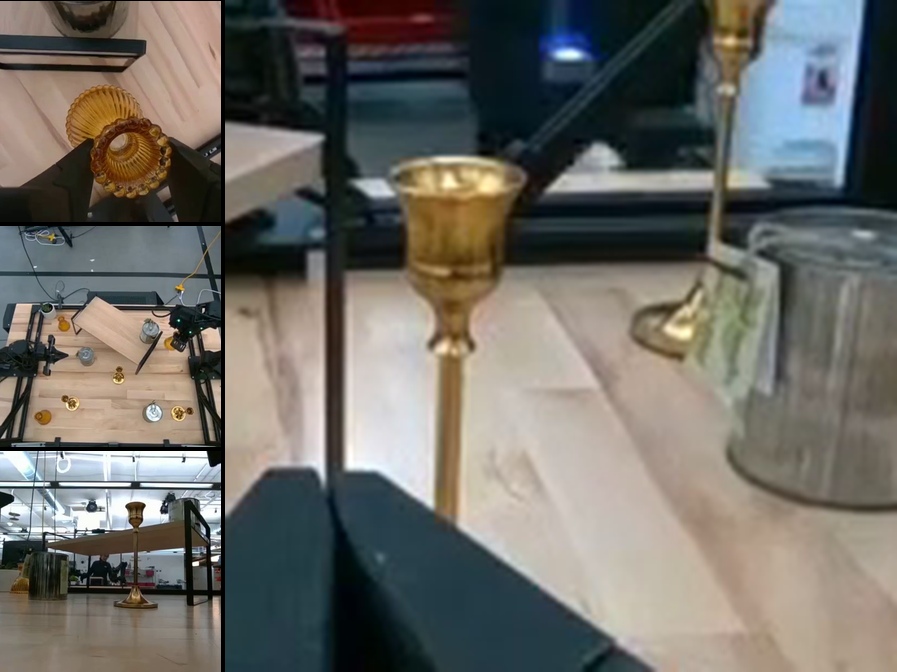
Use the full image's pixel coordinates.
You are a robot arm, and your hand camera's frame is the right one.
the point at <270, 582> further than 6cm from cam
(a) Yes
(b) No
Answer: a
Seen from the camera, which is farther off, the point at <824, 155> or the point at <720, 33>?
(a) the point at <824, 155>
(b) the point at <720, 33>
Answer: a
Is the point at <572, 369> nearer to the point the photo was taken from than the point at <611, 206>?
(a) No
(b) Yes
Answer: b
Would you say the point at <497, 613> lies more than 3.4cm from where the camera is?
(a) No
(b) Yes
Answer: b
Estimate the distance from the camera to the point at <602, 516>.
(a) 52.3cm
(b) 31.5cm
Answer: a
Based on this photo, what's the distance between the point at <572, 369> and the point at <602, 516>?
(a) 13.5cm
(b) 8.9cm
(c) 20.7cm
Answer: a
